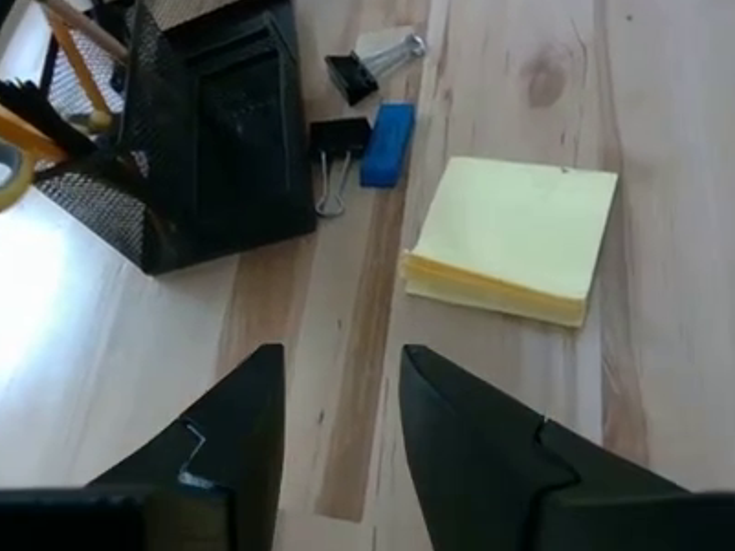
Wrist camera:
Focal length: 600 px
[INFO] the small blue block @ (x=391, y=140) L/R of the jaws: right
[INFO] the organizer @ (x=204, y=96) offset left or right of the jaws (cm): left by 6.8
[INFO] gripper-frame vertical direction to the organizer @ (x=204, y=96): up
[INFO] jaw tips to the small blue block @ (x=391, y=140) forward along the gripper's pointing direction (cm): 22.4
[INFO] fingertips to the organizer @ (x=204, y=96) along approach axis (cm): 27.2
